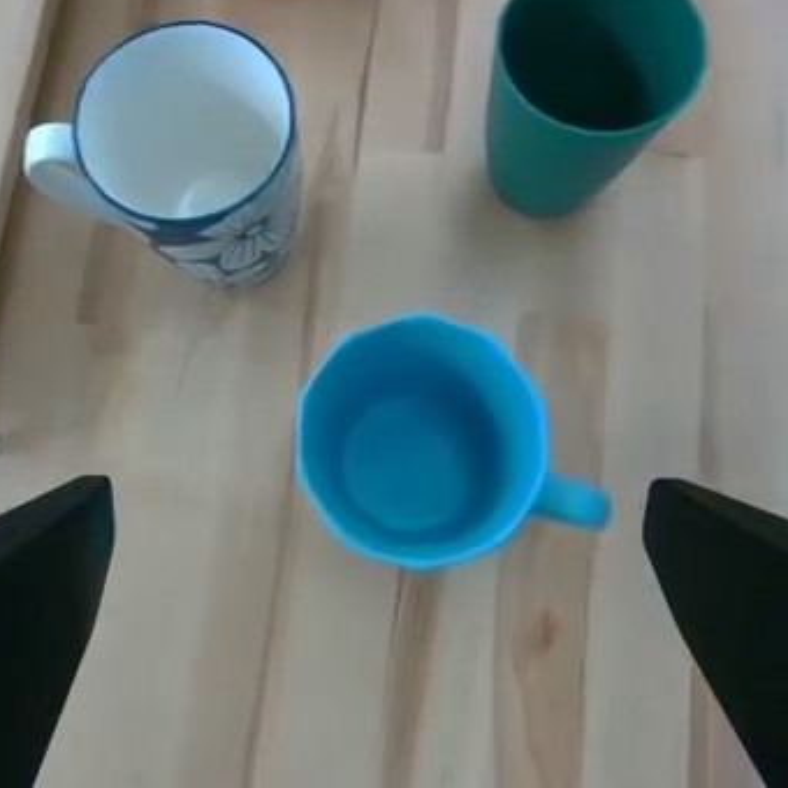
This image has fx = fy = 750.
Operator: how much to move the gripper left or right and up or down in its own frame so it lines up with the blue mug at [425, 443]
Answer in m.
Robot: 0.040 m to the right, 0.092 m down
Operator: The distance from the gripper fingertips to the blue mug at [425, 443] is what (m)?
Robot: 0.243 m
